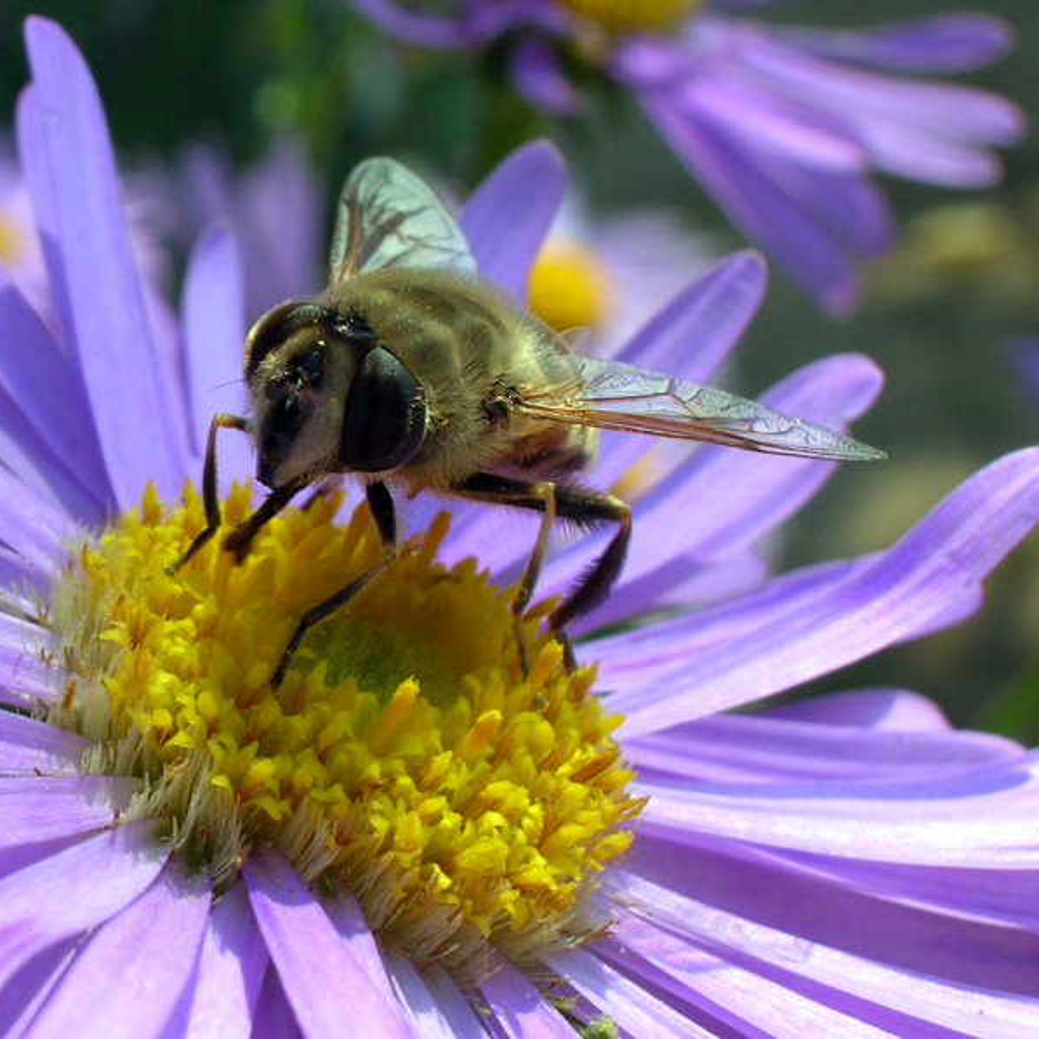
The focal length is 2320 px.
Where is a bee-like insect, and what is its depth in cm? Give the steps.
Location: (452, 398)
Edges: (249, 351), (880, 456)
Apparent span = √((880 − 249)² + (456 − 351)²) = 640 px
Physical span ≈ 1.5 cm
Distance from the camera = focal length × physical span / apparent span = 2320 × 1.5 / 640 = 5.4 cm
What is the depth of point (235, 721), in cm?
5.3
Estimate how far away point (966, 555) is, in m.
0.060
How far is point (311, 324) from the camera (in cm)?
5.3
